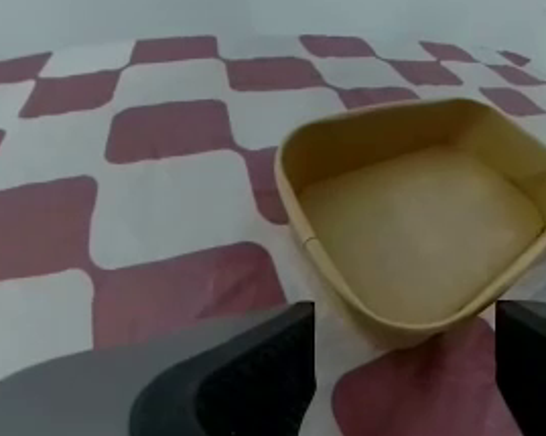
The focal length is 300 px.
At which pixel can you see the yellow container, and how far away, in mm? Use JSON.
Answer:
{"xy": [419, 213], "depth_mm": 163}

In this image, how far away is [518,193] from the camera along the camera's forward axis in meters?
0.13

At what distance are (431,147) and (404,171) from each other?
27mm

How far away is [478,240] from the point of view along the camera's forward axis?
12.7 cm

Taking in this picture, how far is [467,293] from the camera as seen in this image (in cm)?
12.9

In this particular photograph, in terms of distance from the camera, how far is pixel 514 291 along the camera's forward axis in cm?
12.9

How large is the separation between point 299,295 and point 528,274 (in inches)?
5.15

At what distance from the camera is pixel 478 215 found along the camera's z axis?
134mm

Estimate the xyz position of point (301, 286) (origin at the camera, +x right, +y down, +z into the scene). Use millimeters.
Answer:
(12, 33, 151)

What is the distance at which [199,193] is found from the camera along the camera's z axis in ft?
0.61

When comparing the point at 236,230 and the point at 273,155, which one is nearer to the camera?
the point at 236,230

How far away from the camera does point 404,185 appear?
0.18m

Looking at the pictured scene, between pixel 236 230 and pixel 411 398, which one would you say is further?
pixel 236 230

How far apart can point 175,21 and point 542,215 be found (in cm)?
64.7

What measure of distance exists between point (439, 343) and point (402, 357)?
19 millimetres

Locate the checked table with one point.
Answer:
[25, 228]

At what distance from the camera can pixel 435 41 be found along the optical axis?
48.1 cm

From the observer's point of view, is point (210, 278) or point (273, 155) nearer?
point (210, 278)

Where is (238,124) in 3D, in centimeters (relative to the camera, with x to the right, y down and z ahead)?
(-2.7, -6.6, 22.6)
